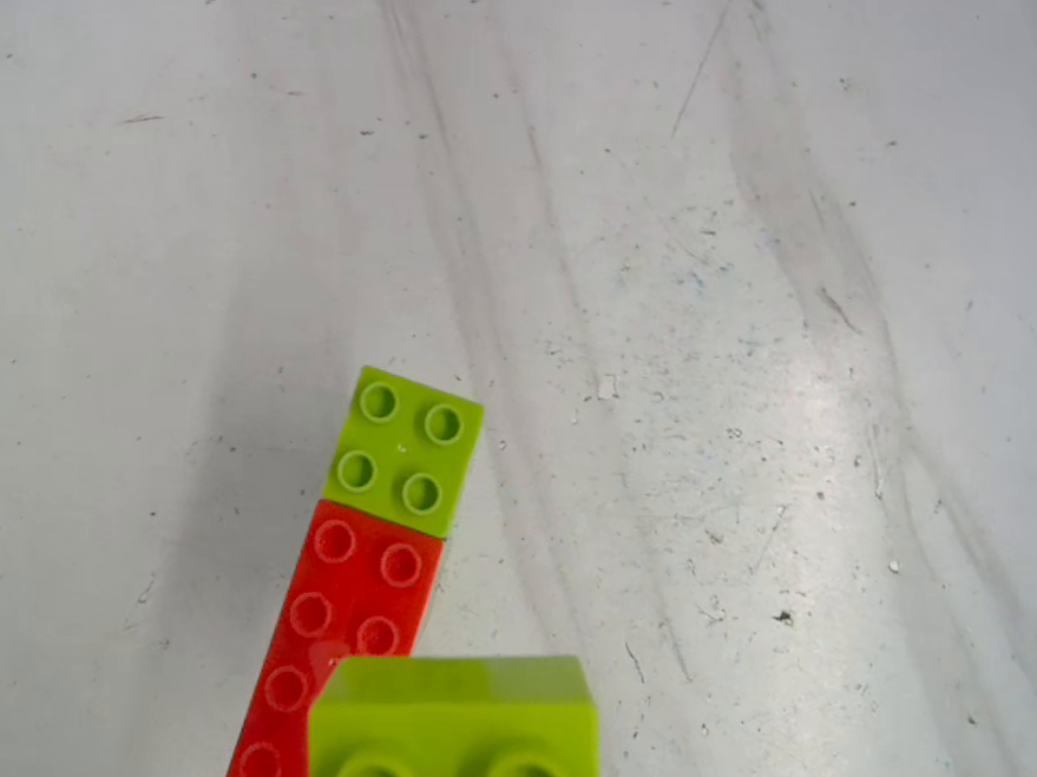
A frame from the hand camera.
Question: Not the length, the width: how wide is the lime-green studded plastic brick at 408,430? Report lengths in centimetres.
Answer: The lime-green studded plastic brick at 408,430 has a width of 3.2 cm.

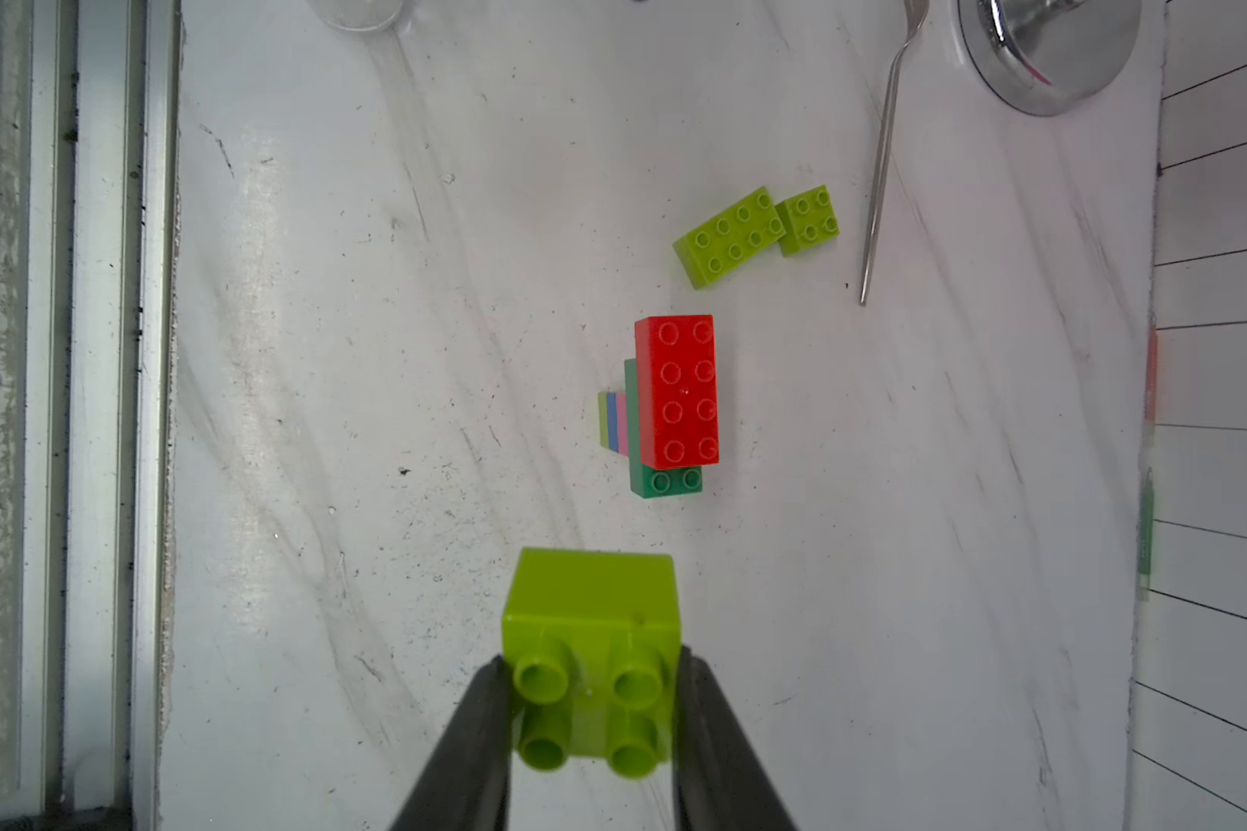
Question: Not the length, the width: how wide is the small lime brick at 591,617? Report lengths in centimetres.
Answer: The small lime brick at 591,617 has a width of 3.1 cm.

